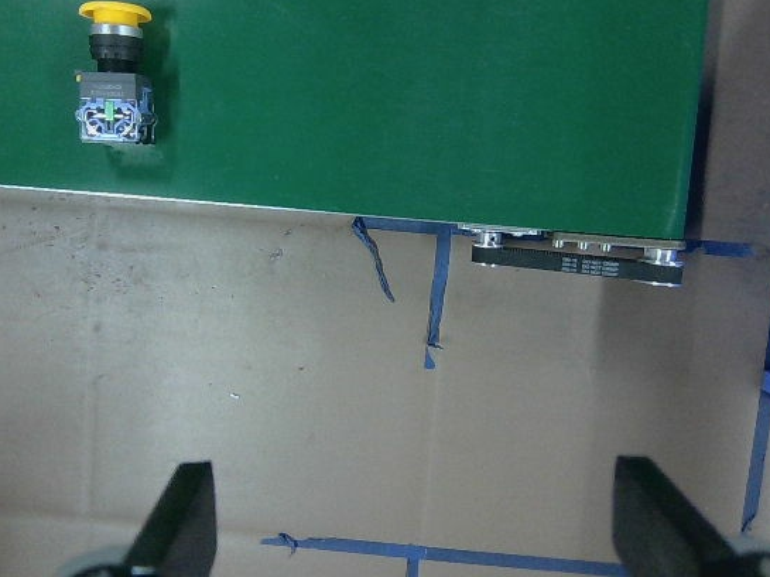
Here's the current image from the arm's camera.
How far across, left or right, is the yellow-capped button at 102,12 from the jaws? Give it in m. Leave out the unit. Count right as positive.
-0.159

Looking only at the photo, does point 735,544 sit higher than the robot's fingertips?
no

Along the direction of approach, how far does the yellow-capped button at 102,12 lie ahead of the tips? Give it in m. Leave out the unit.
0.229

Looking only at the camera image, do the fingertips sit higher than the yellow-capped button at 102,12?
no

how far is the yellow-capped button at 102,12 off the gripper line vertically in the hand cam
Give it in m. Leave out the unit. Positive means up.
+0.161

